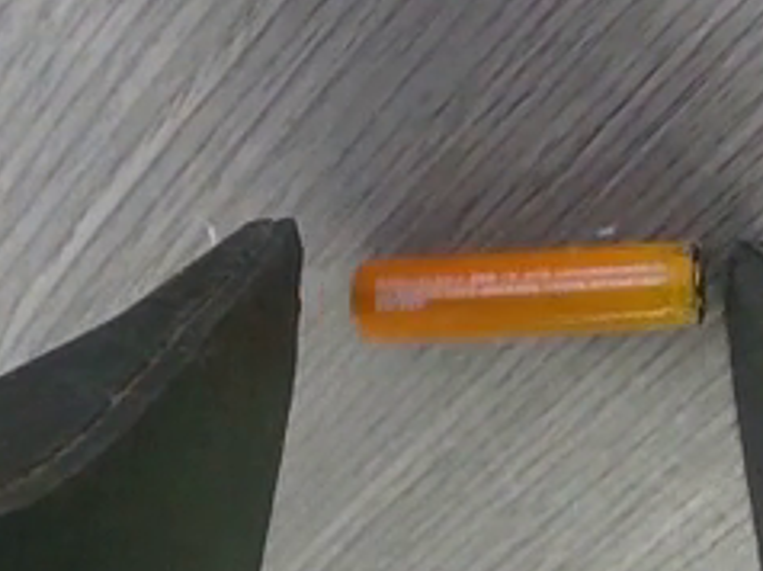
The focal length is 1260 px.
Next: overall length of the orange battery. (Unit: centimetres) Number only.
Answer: 4.2
